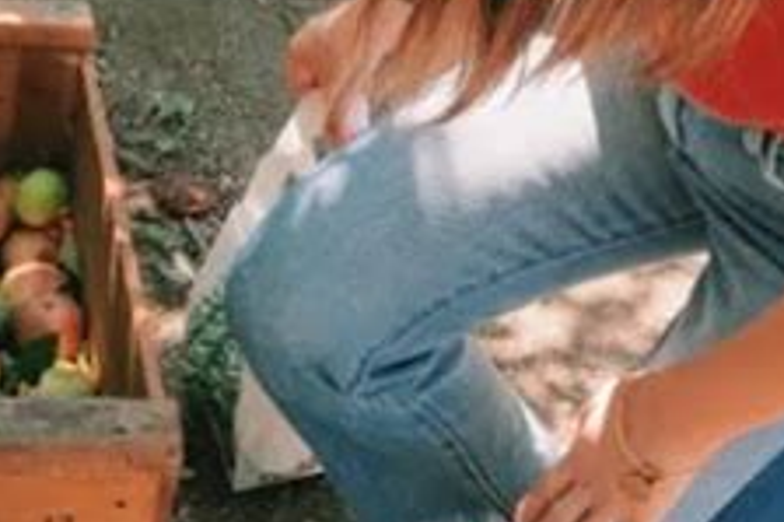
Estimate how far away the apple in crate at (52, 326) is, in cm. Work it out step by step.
Endpoints: (12, 325), (83, 325)
Real size ≈ 8.9 cm
Size in pixels = 83 - 12 = 71 px
Focal length ≈ 2120 px
Distance = focal length · real size / size in pixels = 2120 · 8.9 / 71 = 265.7 cm
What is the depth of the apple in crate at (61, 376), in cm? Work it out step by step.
Endpoints: (37, 382), (95, 382)
Real size ≈ 6.9 cm
Size in pixels = 95 - 37 = 58 px
Distance = focal length · real size / size in pixels = 2120 · 6.9 / 58 = 252.2 cm
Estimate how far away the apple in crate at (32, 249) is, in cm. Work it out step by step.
Endpoints: (0, 252), (58, 243)
Real size ≈ 8.0 cm
Size in pixels = √((58 - 0)² + (252 - 243)²) = 59 px
Distance = focal length · real size / size in pixels = 2120 · 8.0 / 59 = 287.5 cm
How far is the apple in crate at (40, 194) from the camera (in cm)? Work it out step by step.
Endpoints: (40, 167), (40, 229)
Real size ≈ 8.1 cm
Size in pixels = 229 - 167 = 62 px
Distance = focal length · real size / size in pixels = 2120 · 8.1 / 62 = 277.0 cm
